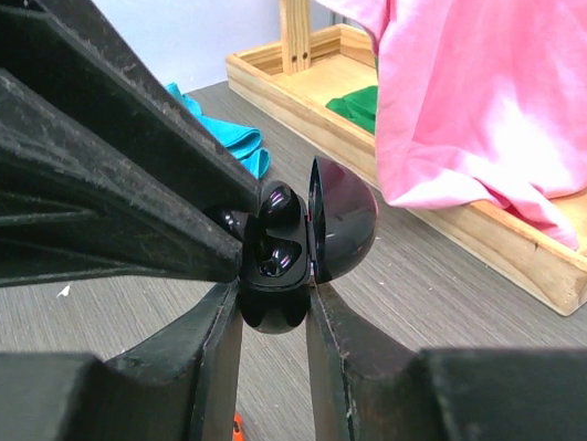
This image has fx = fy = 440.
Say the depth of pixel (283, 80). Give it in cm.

70.9

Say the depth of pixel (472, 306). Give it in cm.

36.8

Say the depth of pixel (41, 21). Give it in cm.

8.7

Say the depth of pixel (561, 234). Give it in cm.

37.7

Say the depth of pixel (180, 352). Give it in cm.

8.0

